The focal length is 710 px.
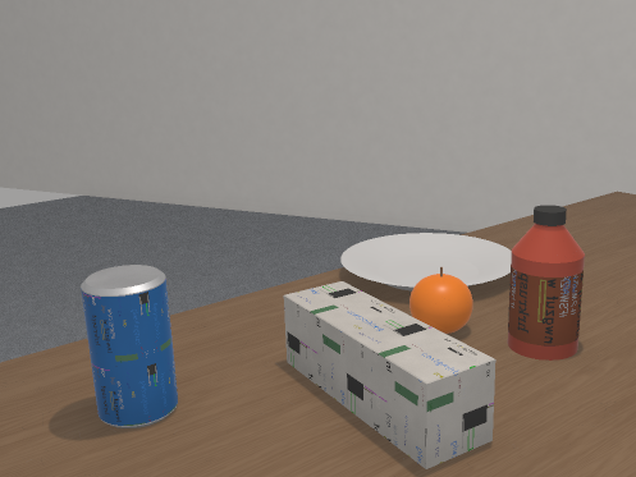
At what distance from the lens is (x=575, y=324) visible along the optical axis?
0.675m

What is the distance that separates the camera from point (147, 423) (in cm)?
59.1

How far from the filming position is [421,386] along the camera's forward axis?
504 mm

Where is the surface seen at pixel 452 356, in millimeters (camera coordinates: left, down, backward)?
(-102, 89, -537)

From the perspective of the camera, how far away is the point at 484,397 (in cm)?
53.3

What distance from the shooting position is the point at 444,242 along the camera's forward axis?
3.305 feet

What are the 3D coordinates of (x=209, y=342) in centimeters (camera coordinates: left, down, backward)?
(11.3, 10.8, -75.0)

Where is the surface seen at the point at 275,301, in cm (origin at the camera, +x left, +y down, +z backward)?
(5.0, 7.5, -85.5)

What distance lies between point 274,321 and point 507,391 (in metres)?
0.279

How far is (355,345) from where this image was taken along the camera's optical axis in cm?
57.6

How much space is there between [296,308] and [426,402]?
0.190 metres

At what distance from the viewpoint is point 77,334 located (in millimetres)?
2699

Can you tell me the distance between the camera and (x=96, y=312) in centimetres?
56.4

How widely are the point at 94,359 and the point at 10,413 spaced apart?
0.107 metres

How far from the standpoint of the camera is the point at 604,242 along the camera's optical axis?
1.031 metres

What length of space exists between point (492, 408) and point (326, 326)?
154 millimetres
